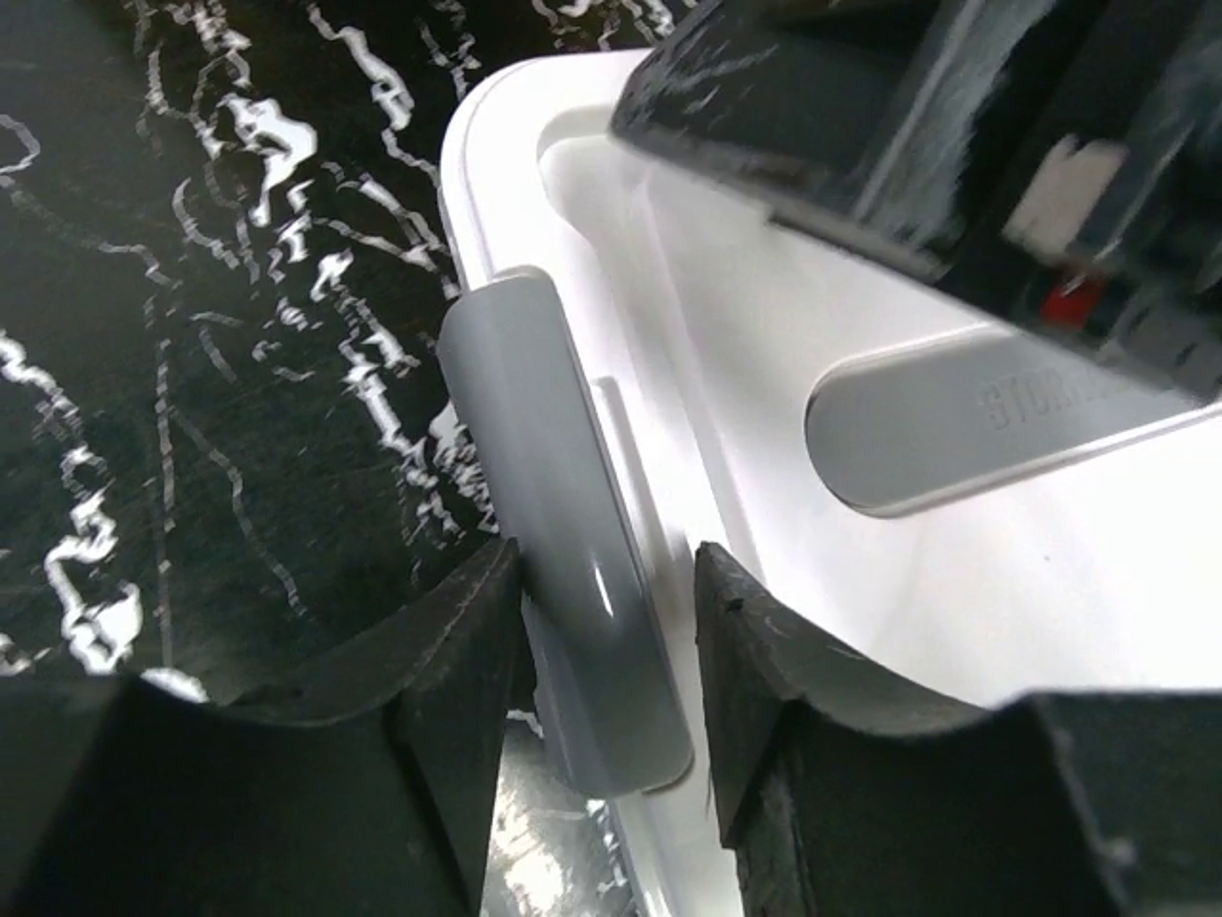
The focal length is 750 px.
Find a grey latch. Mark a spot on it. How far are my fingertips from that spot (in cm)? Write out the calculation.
Where the fingertips would meet: pixel (604, 562), depth ≈ 14.9 cm
Grey latch: pixel (608, 705), depth ≈ 13.8 cm
Ahead = object depth - fingertip depth = 13.8 - 14.9 = -1.1 cm
Right of the fingertips ≈ 0.1 cm
Down from the fingertips ≈ 2.5 cm
Straight-line distance = sqrt(ahead^2 + right^2 + down^2) = sqrt((-1.1)^2 + 0.1^2 + 2.5^2) = 2.7 cm
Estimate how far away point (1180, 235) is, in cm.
7.1
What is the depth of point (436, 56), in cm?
33.4
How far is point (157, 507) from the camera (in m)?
0.26
